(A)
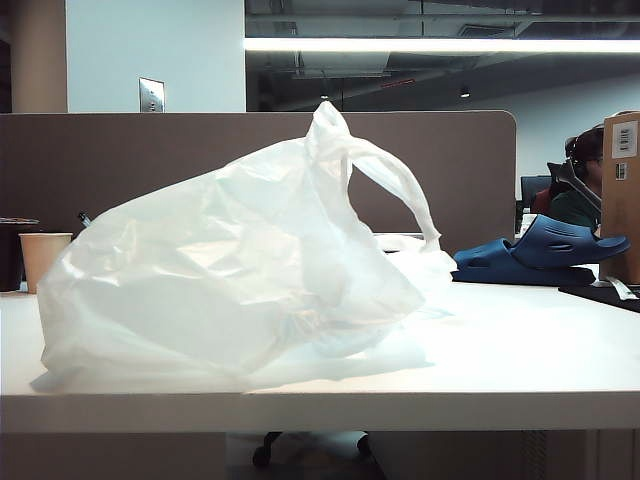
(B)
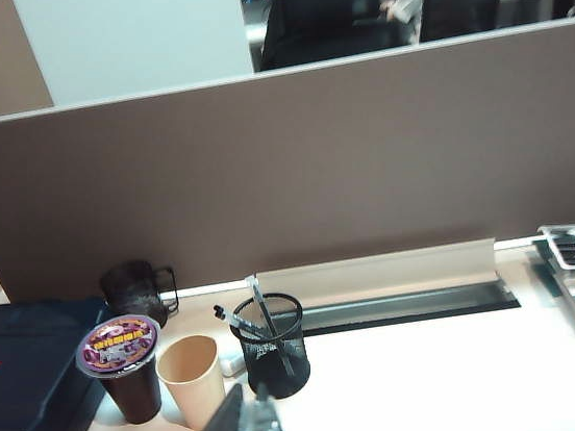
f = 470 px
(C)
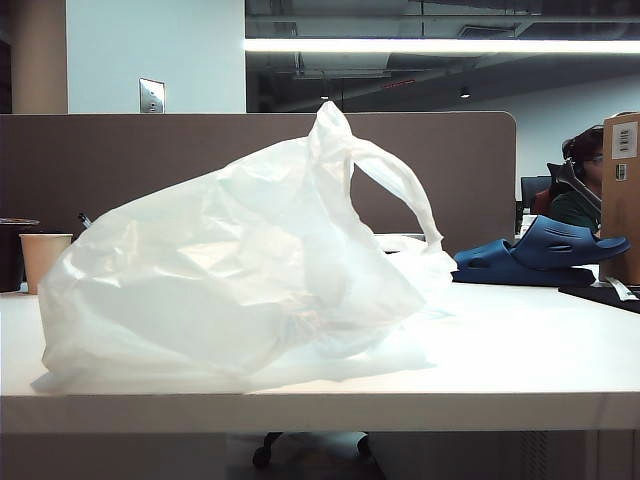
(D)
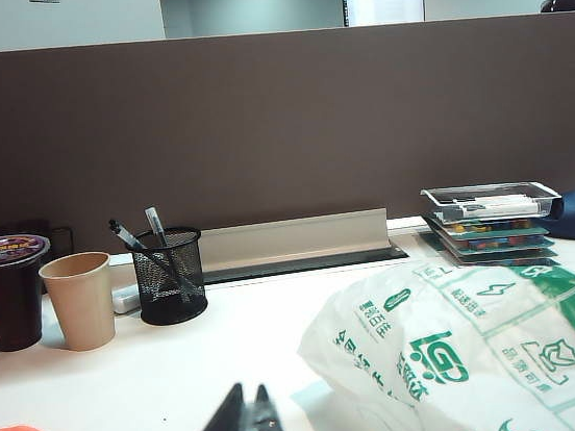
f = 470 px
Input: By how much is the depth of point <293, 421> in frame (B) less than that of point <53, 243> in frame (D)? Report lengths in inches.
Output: 6.4 inches.
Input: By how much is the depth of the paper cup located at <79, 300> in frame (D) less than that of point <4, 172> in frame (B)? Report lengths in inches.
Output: 6.6 inches.
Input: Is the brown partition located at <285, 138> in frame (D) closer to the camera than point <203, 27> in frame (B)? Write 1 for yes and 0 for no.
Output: 1
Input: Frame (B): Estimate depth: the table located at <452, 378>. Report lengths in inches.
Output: 22.6 inches.
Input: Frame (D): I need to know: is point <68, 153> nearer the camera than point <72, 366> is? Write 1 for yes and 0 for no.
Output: 0
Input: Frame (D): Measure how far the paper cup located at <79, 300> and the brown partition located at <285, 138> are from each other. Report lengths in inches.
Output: 15.4 inches.
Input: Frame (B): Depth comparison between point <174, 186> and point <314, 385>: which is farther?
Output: Point <174, 186>.
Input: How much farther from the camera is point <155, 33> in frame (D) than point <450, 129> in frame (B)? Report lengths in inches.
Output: 66.4 inches.
